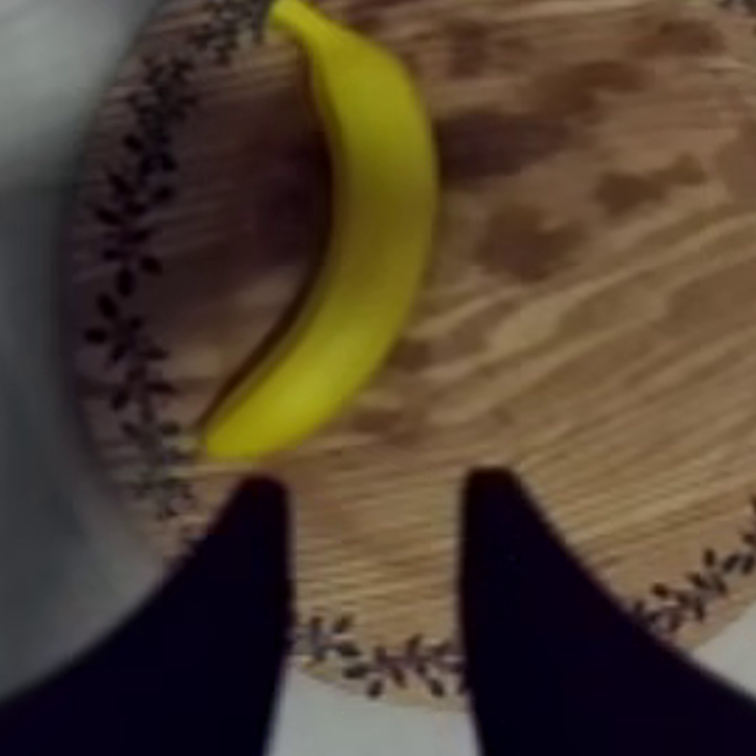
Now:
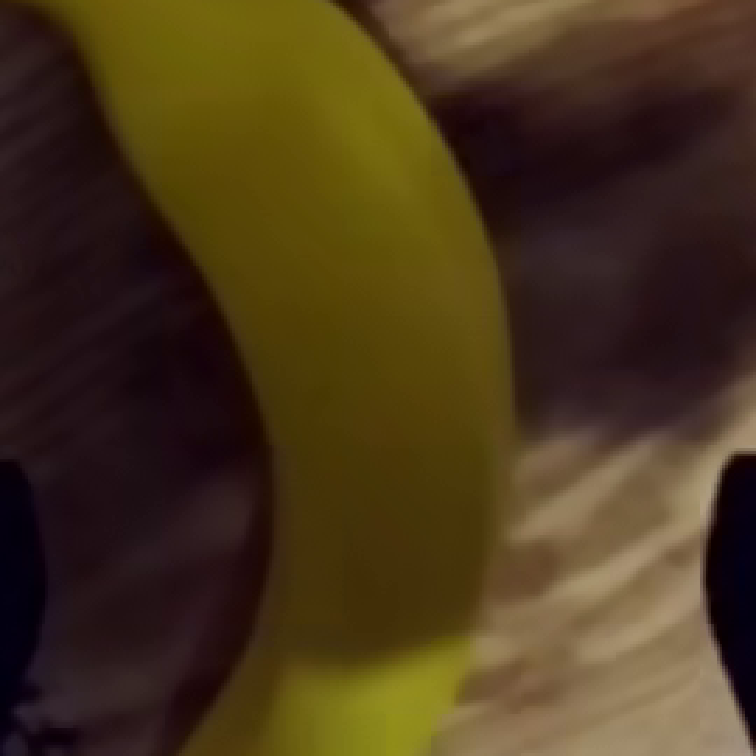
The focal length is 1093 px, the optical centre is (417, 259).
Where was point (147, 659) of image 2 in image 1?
[225, 350]
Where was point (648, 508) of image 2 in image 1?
[474, 339]
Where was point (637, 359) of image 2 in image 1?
[482, 260]
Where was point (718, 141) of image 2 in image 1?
[533, 172]
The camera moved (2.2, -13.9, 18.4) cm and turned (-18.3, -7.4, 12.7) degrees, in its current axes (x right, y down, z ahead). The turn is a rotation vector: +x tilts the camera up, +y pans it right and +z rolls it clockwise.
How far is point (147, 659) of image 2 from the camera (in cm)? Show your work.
Match in image 1: (225, 350)
Lens distortion: too large to triangulate
Depth ~ 16.4 cm
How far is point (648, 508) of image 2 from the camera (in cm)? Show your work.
Match in image 1: (474, 339)
Lens distortion: too large to triangulate
Depth ~ 17.0 cm
